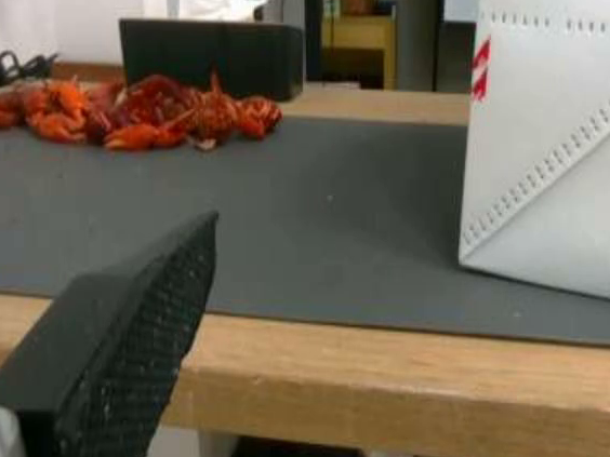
[request] how far the spot at column 224, row 51 from the spot at column 49, row 358
(Unit: centimeters) Leave out the unit.
[reply] 66.9
[request] For the spot at column 453, row 200 and the spot at column 49, row 358, how much farther from the camera is the first in centimeters? Leave out the unit.
[reply] 28.8
[request] Distance from the spot at column 415, row 196 to the spot at column 65, row 377 in centimeters? Leave out the unit.
[reply] 32.7
[request] Quick one: depth of the spot at column 65, row 377 in centimeters? Leave out the unit.
[reply] 7.8
[request] I need the actual distance from the spot at column 453, row 200 to the spot at column 322, row 138, not the on-screen one. (Unit: centimeters) Leave out the unit.
[reply] 19.6
[request] Nearer to camera: the spot at column 224, row 51, or the spot at column 376, row 335?
[reply] spot at column 376, row 335
[request] Which is at less depth: the spot at column 322, row 138 or the spot at column 415, row 196?
[reply] spot at column 415, row 196
